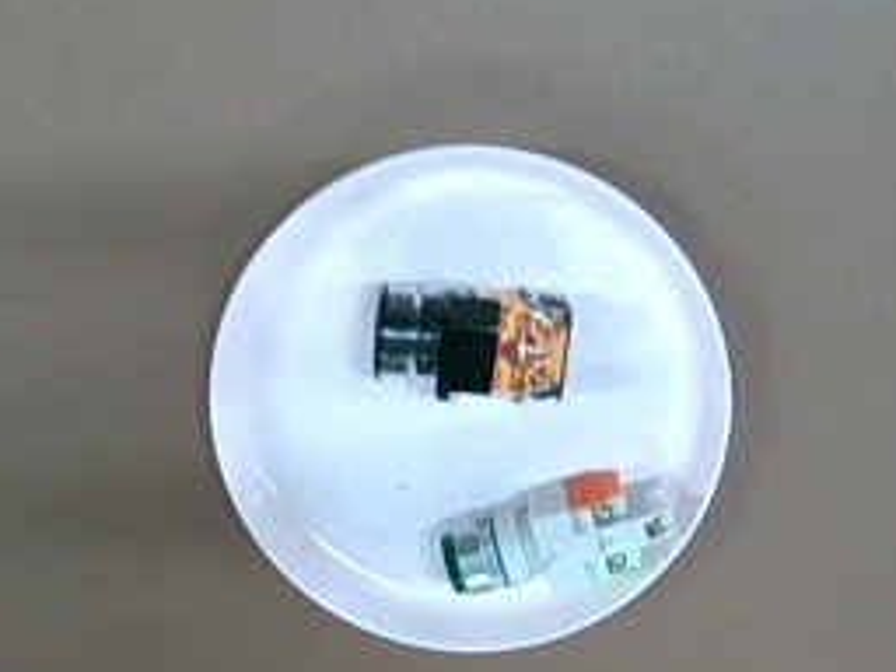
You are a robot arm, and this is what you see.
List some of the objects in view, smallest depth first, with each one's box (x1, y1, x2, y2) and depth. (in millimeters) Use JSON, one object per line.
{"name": "black and orange battery", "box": [374, 284, 574, 402], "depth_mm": 460}
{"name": "white round plate", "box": [210, 147, 732, 651], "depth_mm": 505}

